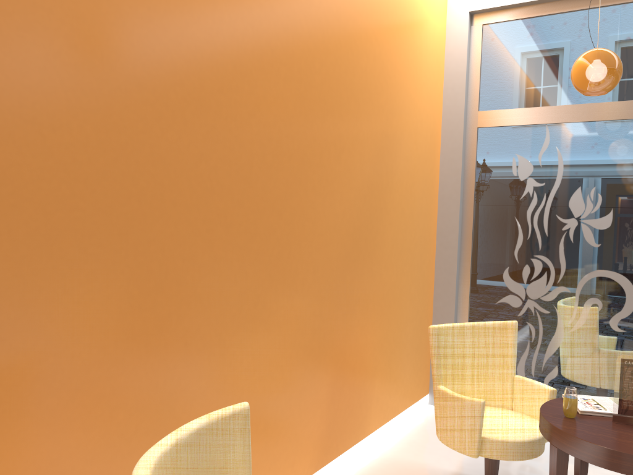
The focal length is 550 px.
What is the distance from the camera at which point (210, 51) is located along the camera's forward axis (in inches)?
92.6

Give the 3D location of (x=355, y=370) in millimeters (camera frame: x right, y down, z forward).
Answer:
(259, 889, 3676)

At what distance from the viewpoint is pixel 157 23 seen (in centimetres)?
210

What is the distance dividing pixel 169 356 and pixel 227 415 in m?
0.65

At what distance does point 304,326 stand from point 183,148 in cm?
131

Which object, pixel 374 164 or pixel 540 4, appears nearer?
pixel 374 164

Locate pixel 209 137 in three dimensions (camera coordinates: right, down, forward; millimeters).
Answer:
(-464, -432, 2370)

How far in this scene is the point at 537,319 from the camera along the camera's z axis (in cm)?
457

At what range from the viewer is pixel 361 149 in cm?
361

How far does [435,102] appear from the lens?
4752 millimetres

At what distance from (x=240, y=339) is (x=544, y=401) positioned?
1.91 metres

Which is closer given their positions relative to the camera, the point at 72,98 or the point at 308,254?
the point at 72,98

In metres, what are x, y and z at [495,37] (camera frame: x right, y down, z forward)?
(1.55, -1.73, 4.75)

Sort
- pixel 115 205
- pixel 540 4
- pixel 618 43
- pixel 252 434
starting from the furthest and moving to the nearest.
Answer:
pixel 540 4 → pixel 618 43 → pixel 252 434 → pixel 115 205

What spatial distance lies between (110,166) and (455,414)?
2245 millimetres

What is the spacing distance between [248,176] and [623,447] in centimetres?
206

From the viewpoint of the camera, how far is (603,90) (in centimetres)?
344

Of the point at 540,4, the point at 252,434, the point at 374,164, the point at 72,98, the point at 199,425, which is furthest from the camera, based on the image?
the point at 540,4

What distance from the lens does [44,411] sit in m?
1.78

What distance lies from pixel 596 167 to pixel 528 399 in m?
2.03

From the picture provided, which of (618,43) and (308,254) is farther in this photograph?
(618,43)

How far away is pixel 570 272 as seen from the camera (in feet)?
14.6

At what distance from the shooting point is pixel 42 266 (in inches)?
68.9
